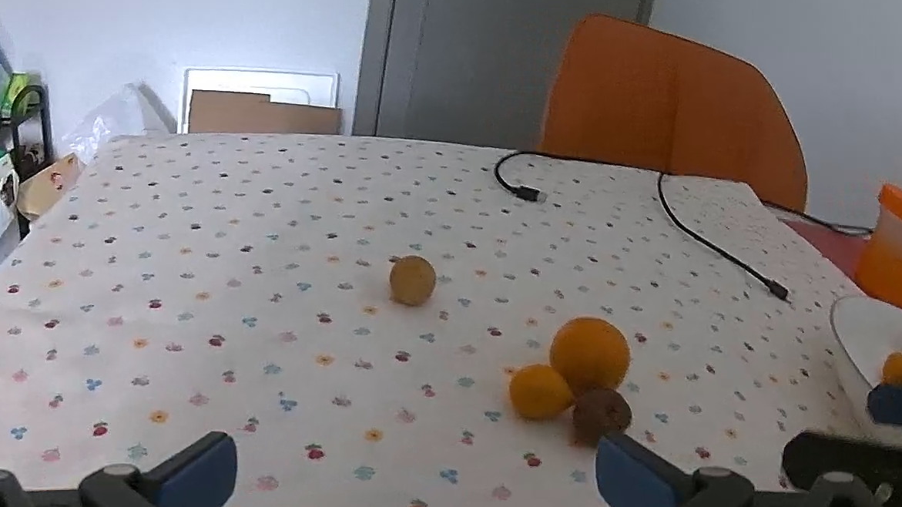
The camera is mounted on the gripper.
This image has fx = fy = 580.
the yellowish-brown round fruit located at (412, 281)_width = 2.5 centimeters
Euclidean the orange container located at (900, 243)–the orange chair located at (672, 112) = 41.5 centimeters
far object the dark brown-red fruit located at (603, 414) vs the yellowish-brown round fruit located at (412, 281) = the yellowish-brown round fruit
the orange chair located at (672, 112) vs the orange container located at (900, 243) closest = the orange container
